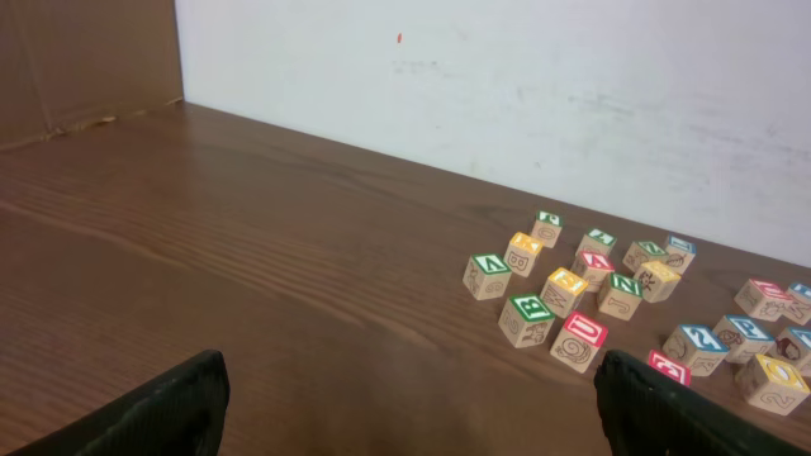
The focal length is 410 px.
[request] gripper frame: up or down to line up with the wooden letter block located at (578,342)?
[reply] down
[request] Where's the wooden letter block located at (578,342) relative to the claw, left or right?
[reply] right
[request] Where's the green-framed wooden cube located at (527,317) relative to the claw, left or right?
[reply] right
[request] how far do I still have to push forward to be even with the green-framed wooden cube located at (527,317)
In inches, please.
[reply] 7.5 in
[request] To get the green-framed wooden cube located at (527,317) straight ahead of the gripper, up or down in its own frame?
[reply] down
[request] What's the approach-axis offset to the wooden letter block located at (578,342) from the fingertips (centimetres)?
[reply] 17.7 cm
